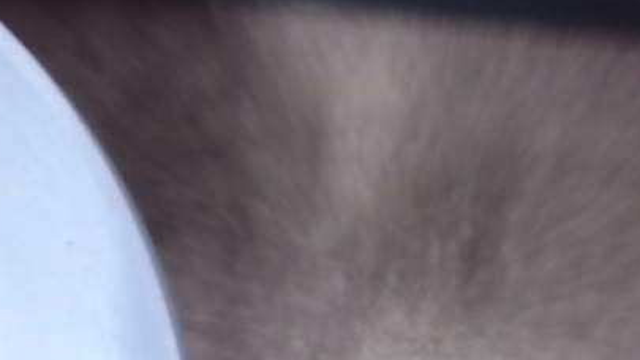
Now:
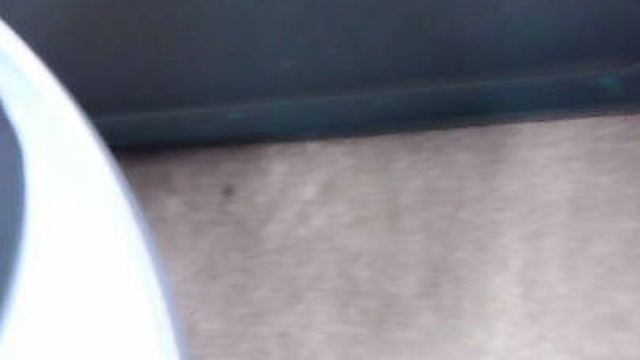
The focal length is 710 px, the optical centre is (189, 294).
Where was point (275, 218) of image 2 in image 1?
[153, 114]
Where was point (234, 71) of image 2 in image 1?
out of view
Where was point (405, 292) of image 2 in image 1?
[314, 246]
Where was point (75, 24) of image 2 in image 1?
out of view
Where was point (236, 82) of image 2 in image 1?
out of view
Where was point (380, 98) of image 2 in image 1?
out of view
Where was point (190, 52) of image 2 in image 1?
out of view
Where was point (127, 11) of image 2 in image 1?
out of view
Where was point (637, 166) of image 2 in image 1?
out of view
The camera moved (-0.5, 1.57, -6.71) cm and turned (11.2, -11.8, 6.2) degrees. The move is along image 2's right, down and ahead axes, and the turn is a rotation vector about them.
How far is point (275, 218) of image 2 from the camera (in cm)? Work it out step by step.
Match in image 1: (153, 114)
Lens distortion: small
Without the rotation = (153, 114) rotated by (-11.2, 11.8, -6.2) degrees = (288, 253)
Parallax in y = 253 - 218 = 35 px
Pixels from centre = 253 - 294 = -41 px
Depth = (focal length * move down - pixels from centre * move ahead) / parallax = (710 * 1.57 - (-41) * (-6.71)) / 35 = (1114.7 - 275.11) / 35 = 839.59 / 35 = 24.0 cm
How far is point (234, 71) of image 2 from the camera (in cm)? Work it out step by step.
Match in image 1: out of view, so can't triangulate
Estimated depth ~ 24.2 cm
